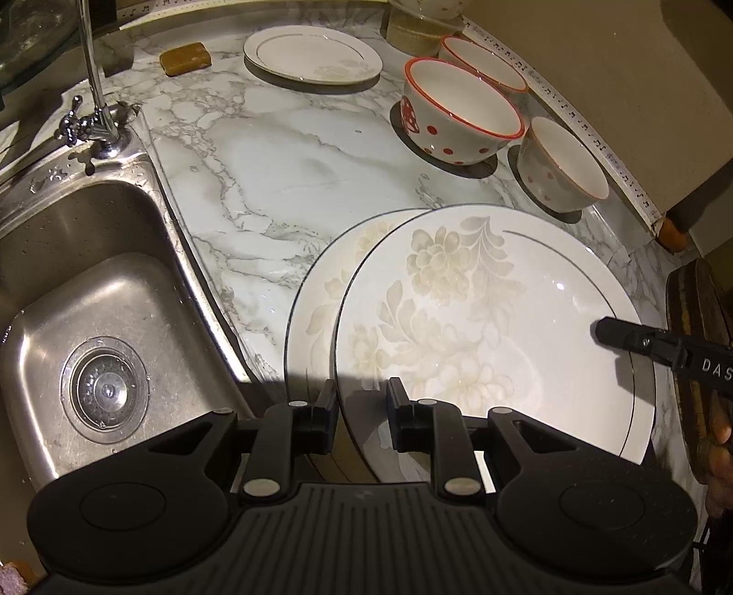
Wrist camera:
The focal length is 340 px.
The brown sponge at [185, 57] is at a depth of 25.2cm.
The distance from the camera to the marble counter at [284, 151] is 24.9cm.
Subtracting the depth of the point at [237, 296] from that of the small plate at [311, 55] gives 12.1cm.
